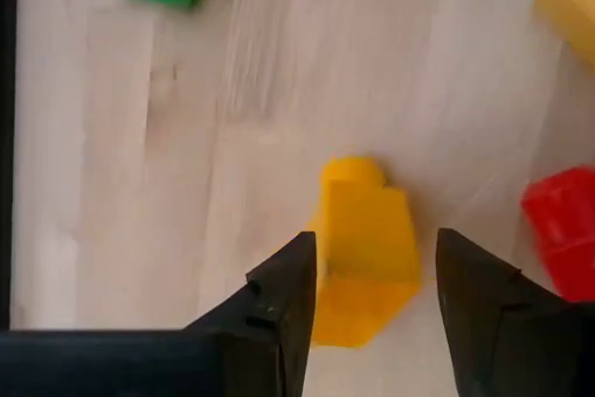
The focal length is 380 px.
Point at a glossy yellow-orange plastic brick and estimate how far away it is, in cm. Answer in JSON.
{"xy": [368, 254], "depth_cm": 11.6}
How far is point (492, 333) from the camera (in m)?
0.065
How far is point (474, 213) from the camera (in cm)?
14.8
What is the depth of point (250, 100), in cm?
17.9
